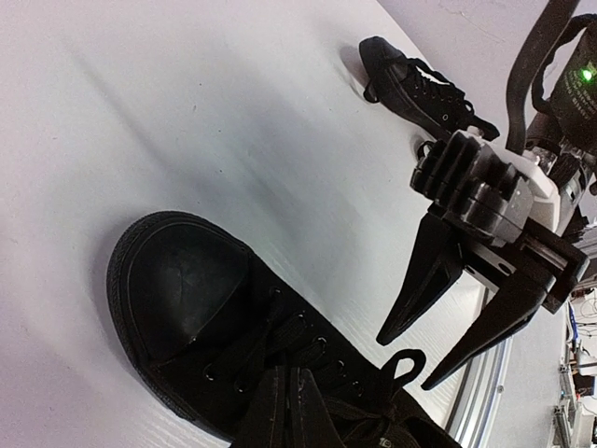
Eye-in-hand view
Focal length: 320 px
The camera sees the spot at (182, 181) at a depth of 184 millimeters.
Straight-line distance, the spot at (182, 181) to the spot at (223, 214): 32 millimeters.
From where the picture was taken, the spot at (169, 305) is about 122 millimeters away.
The camera depth at the spot at (223, 214) is 193 millimeters.
From the lens, the spot at (43, 223) is about 130 millimeters away.
Of the spot at (330, 424) and the spot at (305, 219), nearest the camera position is the spot at (330, 424).
Straight-line distance, the spot at (305, 219) to the spot at (221, 76): 128 millimeters.
